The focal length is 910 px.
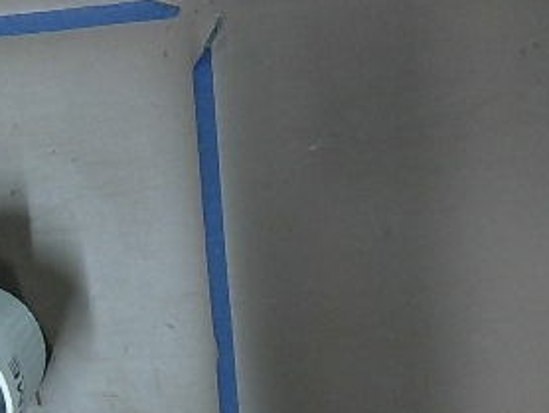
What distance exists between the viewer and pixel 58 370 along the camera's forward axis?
46.5 cm

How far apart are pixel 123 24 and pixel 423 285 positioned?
0.198 metres

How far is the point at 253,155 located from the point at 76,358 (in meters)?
0.140

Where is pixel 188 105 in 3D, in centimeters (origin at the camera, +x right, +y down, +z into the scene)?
(-4.2, -5.0, 45.0)

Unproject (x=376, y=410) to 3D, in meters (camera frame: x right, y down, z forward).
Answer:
(0.052, 0.105, 0.479)

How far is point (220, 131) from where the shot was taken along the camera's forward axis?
1.485ft

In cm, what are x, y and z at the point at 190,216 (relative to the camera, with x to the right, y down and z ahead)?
(-4.2, 0.5, 45.8)

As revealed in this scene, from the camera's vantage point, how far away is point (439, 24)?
45.3cm

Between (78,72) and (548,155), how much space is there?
0.233 m

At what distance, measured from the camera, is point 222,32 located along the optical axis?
44.6 centimetres

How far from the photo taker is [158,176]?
0.454 m

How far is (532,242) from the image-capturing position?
0.472 m

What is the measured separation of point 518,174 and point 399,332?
0.318 feet

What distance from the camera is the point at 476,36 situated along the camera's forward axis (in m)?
0.455

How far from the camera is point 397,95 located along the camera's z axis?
1.497ft

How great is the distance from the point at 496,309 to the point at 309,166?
0.119 meters

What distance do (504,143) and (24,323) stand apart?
9.97 inches

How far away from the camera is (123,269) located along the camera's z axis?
45.9 cm
